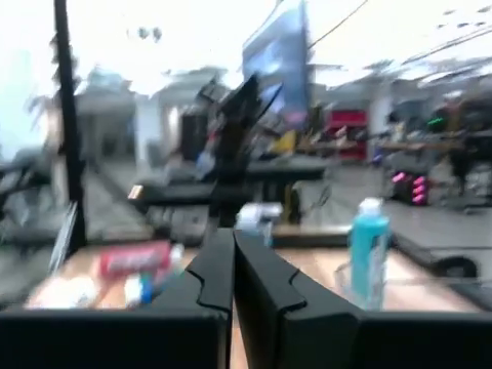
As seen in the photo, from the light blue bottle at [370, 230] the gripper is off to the left.
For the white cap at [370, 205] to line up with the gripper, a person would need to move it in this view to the left.
